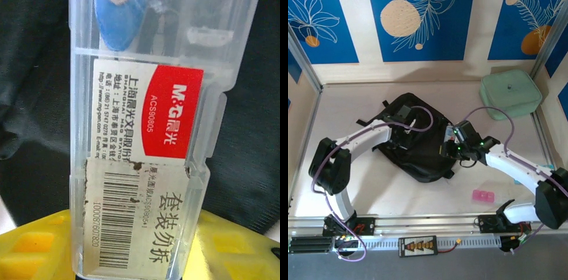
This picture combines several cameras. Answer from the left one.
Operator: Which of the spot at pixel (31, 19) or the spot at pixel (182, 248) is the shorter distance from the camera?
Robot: the spot at pixel (182, 248)
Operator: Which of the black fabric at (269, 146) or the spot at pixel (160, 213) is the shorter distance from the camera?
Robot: the spot at pixel (160, 213)
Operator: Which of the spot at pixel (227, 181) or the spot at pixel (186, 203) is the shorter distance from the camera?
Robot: the spot at pixel (186, 203)
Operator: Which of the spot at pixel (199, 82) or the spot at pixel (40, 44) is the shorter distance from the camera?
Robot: the spot at pixel (199, 82)
